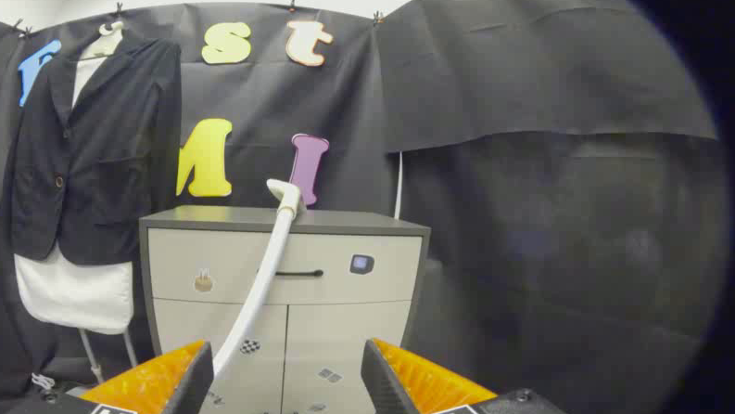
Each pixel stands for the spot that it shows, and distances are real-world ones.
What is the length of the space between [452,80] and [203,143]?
89.1 centimetres

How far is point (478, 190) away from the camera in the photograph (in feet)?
2.771

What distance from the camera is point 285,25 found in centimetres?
107.8

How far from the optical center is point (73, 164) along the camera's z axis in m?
0.383

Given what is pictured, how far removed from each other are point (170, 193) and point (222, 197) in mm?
431

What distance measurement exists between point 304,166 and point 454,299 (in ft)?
2.540

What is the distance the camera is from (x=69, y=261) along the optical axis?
366mm

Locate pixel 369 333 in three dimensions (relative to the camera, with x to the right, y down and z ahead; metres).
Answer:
(0.016, 0.304, 0.583)

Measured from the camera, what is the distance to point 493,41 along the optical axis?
25.01 inches

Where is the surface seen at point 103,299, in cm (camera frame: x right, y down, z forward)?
(-53.3, 21.7, 40.6)

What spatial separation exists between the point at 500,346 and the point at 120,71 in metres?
1.286

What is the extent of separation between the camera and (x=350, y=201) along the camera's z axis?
3.934 feet

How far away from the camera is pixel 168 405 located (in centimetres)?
6.2

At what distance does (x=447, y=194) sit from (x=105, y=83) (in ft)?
3.399

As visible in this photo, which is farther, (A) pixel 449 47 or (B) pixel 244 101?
(B) pixel 244 101

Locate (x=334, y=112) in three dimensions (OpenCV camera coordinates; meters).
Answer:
(-0.118, -0.439, 1.157)

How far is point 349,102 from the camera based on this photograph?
1199mm

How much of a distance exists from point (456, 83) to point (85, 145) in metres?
0.981

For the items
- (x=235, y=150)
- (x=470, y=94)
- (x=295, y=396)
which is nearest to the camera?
(x=295, y=396)

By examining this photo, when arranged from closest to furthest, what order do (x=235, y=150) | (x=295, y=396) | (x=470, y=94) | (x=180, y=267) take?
(x=180, y=267)
(x=295, y=396)
(x=470, y=94)
(x=235, y=150)

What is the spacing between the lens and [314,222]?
0.562 m

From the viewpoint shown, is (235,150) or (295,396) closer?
(295,396)

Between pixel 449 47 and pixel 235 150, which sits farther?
pixel 235 150
